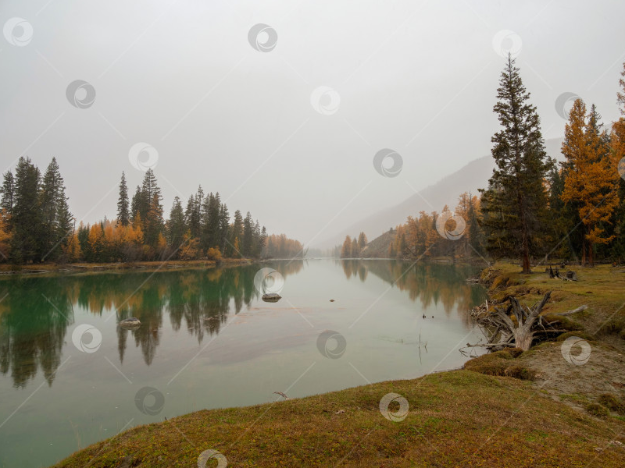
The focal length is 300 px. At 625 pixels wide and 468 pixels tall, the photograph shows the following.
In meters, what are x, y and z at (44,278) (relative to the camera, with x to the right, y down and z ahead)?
(-52.61, 8.72, 58.97)

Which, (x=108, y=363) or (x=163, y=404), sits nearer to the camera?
(x=163, y=404)

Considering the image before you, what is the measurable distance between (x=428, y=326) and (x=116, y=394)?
65.3 ft

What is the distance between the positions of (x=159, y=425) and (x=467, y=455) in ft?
24.9

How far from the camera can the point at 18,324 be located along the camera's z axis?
24030 millimetres

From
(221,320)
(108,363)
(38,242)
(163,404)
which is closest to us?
(163,404)

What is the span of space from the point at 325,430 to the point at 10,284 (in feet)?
210

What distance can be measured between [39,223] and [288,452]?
292ft

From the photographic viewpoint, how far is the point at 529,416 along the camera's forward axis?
24.6 feet

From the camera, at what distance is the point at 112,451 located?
266 inches

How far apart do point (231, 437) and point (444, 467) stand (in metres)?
4.51

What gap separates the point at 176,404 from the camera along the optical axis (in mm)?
11279

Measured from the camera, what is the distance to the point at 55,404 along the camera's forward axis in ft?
38.0

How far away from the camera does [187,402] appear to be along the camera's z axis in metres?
11.4

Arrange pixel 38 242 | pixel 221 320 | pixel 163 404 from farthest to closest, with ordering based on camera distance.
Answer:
pixel 38 242 > pixel 221 320 > pixel 163 404

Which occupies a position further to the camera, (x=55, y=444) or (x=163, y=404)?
(x=163, y=404)

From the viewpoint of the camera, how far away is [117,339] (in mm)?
19955

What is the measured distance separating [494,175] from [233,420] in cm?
3700

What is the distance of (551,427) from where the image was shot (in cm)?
693

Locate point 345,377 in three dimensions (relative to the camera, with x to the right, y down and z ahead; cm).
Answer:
(151, 655, 1358)

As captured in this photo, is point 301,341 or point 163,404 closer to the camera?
point 163,404

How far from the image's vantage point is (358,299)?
1497 inches

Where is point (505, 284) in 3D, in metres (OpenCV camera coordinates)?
(21.65, 5.68, 33.52)
